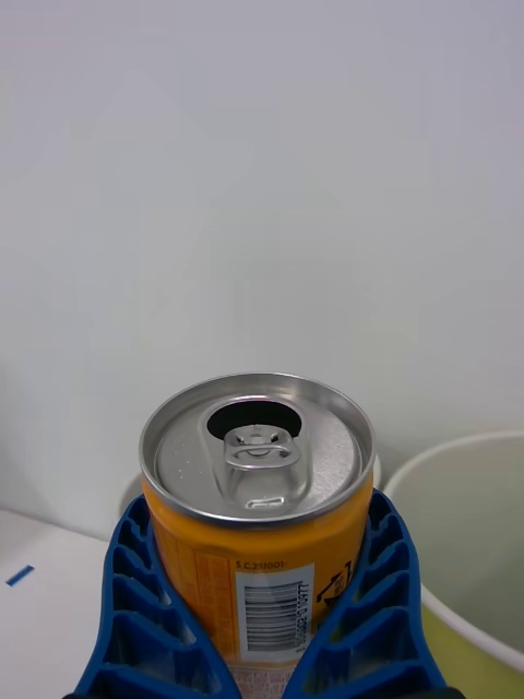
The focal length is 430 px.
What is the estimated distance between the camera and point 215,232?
1.341ft

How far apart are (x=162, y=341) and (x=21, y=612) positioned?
401 millimetres

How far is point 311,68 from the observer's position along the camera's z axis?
333 millimetres

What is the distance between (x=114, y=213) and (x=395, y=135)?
28.5 cm

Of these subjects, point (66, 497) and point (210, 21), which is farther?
point (66, 497)

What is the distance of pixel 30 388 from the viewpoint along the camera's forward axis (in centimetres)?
58.8

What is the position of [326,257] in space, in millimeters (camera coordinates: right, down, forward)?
(56, -79, 362)

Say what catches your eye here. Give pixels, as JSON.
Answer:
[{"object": "slim orange-to-pink metal can", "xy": [259, 513]}]

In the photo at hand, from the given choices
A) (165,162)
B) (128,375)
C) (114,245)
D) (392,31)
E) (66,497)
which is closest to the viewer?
(392,31)

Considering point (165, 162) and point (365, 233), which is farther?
point (165, 162)

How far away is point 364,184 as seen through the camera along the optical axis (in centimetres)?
33.8

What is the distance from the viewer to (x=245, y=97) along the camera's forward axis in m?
0.360

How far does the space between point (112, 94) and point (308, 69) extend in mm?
195

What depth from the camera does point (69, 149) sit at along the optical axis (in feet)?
1.440

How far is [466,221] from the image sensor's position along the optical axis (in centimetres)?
31.2

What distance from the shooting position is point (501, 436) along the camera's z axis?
0.310 meters

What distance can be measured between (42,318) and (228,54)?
0.369 meters

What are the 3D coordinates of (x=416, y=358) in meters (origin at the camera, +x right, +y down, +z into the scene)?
(0.131, 0.007, 0.359)
